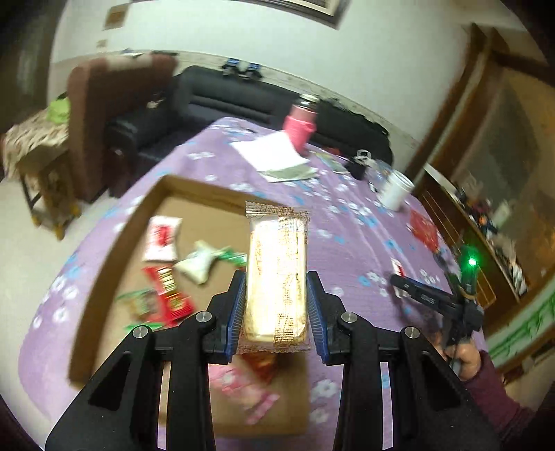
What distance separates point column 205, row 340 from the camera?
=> 6.7 cm
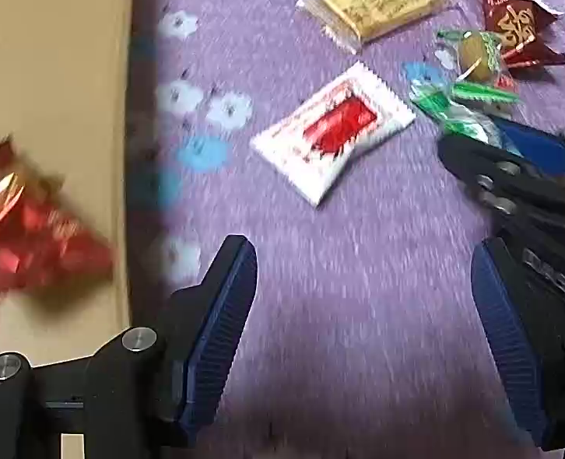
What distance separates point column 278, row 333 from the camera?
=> 17.4 cm
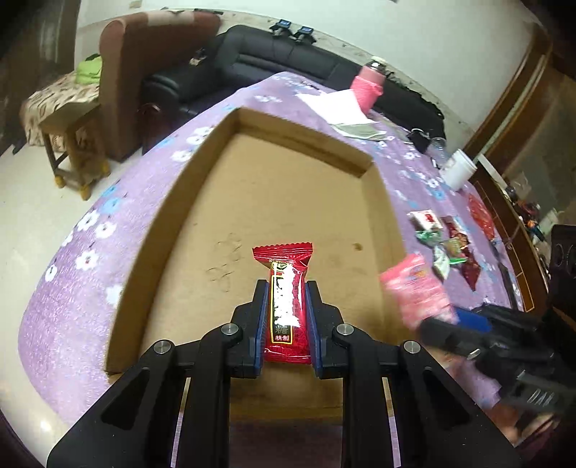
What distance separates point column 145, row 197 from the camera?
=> 16.4 cm
